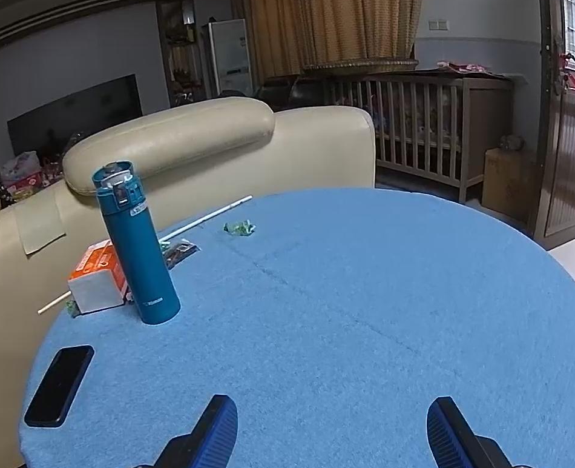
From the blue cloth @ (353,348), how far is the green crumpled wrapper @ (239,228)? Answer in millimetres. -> 407
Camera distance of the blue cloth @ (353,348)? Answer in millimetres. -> 409
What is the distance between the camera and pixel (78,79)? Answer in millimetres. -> 3666
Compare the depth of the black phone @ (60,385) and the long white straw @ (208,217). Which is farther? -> long white straw
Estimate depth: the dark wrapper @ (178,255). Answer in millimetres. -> 680
